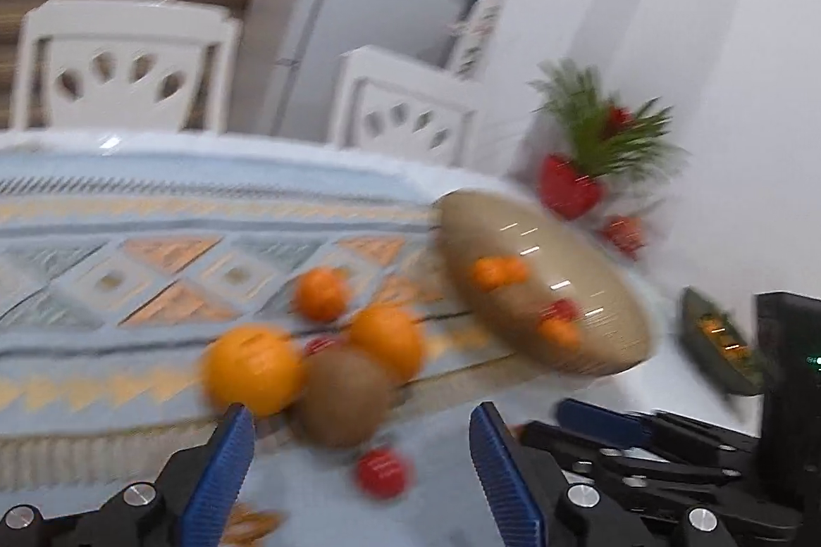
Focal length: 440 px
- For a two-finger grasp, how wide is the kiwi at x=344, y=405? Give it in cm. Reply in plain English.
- The physical width of the kiwi at x=344, y=405 comes out to 5.0 centimeters.
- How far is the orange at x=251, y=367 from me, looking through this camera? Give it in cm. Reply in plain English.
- The orange at x=251, y=367 has a depth from the camera of 22.5 centimeters.
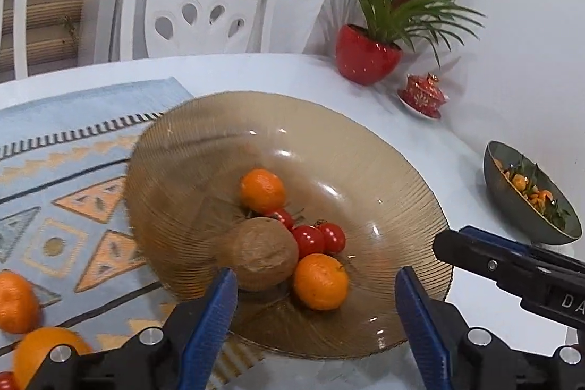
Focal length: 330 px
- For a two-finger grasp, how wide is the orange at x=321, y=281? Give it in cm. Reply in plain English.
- The physical width of the orange at x=321, y=281 comes out to 4.2 centimeters.
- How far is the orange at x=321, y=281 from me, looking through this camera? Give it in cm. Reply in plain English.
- The orange at x=321, y=281 has a depth from the camera of 23.4 centimeters.
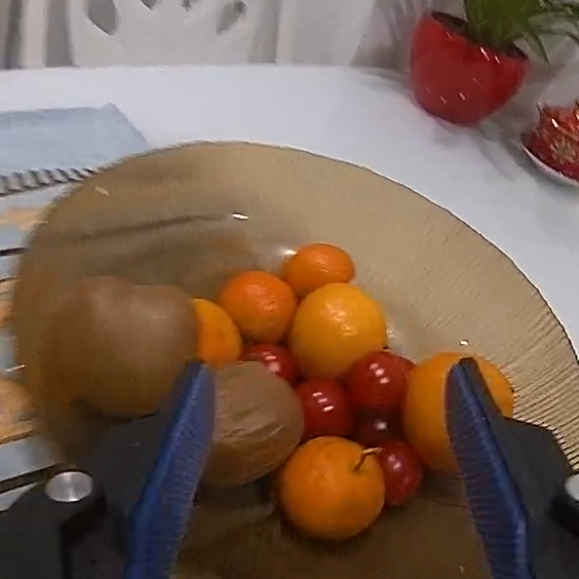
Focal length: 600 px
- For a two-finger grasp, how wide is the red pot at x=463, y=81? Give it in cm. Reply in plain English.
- The physical width of the red pot at x=463, y=81 comes out to 13.8 centimeters.
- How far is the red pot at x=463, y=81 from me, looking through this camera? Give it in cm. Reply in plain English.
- The red pot at x=463, y=81 has a depth from the camera of 70.4 centimeters.
